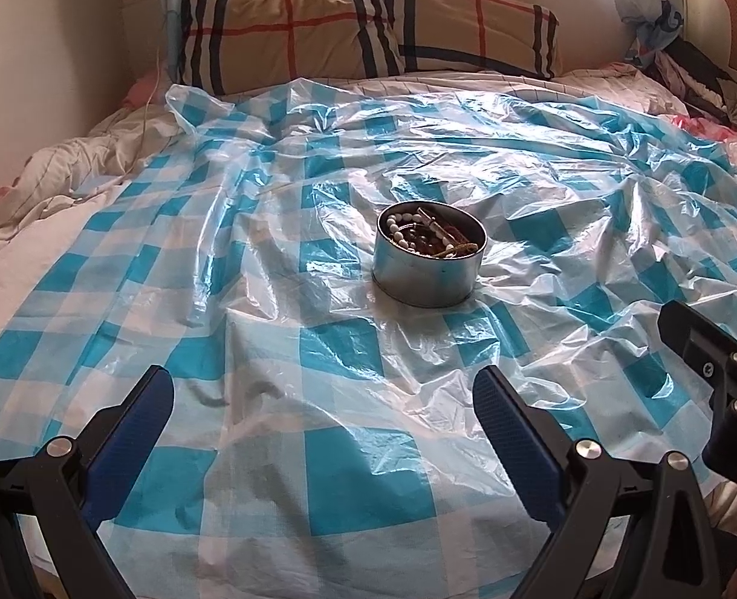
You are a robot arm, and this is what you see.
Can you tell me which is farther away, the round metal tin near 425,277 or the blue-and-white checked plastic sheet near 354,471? the round metal tin
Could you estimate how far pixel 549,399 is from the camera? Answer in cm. about 21.2 centimetres
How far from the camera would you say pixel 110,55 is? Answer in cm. about 78.6 centimetres
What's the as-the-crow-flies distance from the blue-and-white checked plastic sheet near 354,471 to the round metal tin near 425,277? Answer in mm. about 166 millimetres
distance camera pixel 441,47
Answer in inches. about 34.4 inches
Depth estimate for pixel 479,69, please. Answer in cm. about 89.6 centimetres
